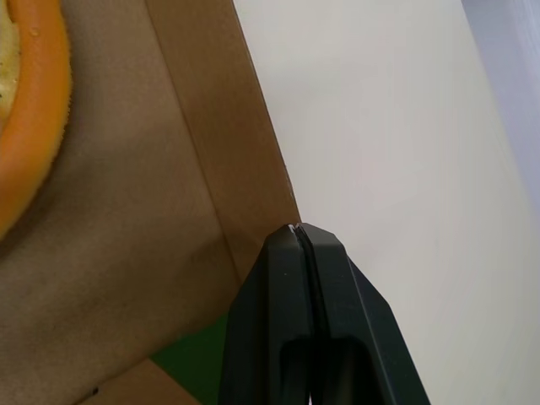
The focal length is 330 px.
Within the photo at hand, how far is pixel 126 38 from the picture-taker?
0.113 metres

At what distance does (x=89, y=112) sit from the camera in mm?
102

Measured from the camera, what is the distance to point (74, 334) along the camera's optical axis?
0.090m

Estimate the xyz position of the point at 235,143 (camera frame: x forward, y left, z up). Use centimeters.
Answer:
(10.5, 1.1, 1.9)

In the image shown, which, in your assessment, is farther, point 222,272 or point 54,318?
point 222,272

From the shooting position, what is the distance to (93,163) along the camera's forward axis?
0.100 metres

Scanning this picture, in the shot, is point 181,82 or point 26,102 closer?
point 26,102

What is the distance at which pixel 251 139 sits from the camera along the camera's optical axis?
3.96 inches

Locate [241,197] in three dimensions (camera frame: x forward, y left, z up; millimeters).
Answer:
(109, 10, 2)

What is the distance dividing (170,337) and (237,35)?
0.312 feet

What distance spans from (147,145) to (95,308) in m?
0.053

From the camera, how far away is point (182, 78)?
0.115 m

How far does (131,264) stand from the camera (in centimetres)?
10.1

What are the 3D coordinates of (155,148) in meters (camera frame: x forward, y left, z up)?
(0.113, 0.040, 0.019)

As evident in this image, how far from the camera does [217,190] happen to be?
4.58 inches

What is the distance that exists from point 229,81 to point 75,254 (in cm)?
6.8

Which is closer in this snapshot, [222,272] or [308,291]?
[308,291]

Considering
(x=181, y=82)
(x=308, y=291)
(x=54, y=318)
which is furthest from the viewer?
(x=181, y=82)

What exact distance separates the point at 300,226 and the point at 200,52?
0.220 feet

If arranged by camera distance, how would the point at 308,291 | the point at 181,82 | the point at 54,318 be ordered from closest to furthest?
the point at 308,291 → the point at 54,318 → the point at 181,82

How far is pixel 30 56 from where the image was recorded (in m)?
0.091

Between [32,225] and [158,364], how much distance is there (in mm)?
53

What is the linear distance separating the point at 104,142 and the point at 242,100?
45 millimetres
